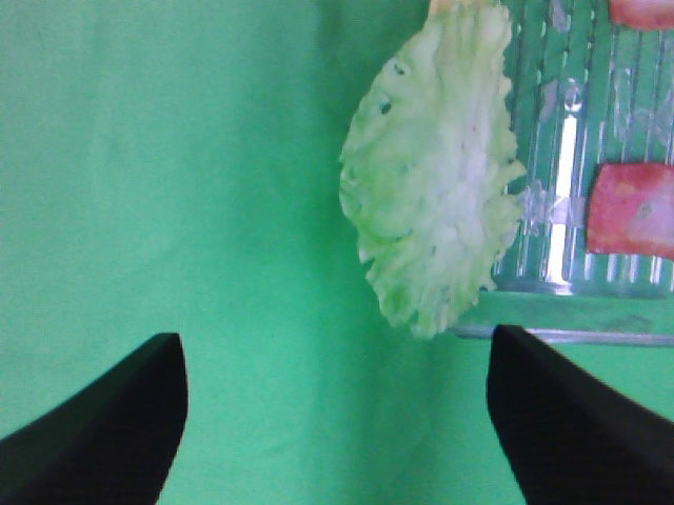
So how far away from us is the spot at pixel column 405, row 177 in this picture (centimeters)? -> ~17.3 cm
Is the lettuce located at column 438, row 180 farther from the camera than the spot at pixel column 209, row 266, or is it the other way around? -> the spot at pixel column 209, row 266
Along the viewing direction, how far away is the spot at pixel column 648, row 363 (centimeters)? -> ~25.9 cm
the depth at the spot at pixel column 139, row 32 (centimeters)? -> ~23.2 cm
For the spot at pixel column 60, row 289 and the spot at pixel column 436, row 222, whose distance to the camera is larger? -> the spot at pixel column 60, row 289
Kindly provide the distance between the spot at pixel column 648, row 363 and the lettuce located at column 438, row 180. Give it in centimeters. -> ~16.3 cm
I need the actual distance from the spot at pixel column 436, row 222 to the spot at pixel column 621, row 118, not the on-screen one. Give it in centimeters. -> ~12.3 cm
